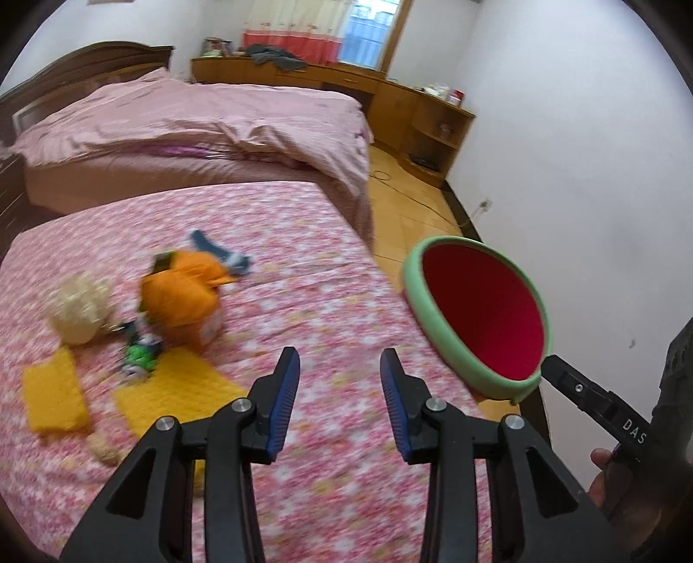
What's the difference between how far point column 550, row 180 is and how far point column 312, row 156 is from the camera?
approximately 28.5 cm
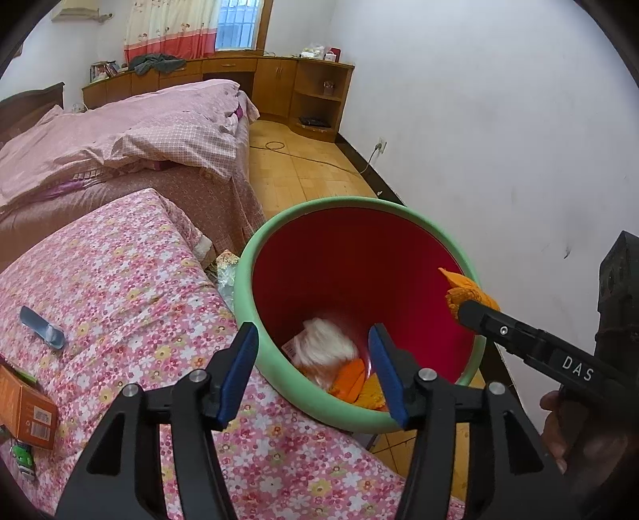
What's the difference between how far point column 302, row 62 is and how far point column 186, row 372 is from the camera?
approximately 165.7 cm
